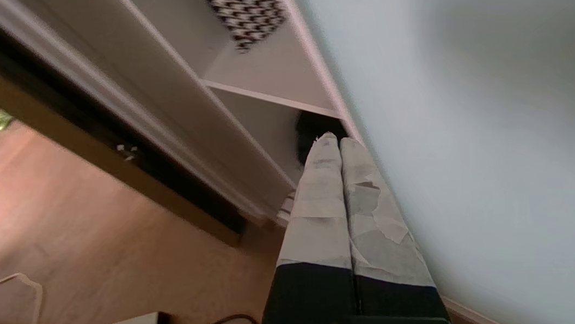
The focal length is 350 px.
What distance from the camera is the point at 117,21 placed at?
0.571 m

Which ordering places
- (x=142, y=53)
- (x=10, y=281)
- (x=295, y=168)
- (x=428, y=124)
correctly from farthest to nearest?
(x=10, y=281), (x=295, y=168), (x=142, y=53), (x=428, y=124)

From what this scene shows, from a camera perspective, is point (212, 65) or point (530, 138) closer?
point (530, 138)

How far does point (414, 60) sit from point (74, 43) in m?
0.523

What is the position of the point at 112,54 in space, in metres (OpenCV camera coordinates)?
(-0.284, -0.175, 0.580)

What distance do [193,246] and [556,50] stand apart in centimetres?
116.3

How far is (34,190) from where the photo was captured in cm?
179.6

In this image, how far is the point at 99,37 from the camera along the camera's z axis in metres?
0.560

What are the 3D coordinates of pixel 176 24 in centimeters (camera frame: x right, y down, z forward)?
(-19.6, -24.2, 62.4)

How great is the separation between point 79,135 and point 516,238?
73.1cm

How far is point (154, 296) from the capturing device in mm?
1139

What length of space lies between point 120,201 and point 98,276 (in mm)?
303

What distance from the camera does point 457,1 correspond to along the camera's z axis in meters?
0.169

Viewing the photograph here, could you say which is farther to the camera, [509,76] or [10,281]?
[10,281]

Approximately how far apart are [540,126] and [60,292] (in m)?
1.595

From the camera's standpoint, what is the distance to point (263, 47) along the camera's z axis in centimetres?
64.6

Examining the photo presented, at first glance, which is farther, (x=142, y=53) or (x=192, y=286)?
(x=192, y=286)

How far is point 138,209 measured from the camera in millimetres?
1389

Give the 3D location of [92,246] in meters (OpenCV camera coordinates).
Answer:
(-0.762, 0.330, 1.389)

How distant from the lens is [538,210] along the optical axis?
0.279m

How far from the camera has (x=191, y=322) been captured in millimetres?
1035

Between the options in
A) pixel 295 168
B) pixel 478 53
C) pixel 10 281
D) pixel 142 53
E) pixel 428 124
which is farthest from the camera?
pixel 10 281

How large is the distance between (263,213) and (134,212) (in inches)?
25.69
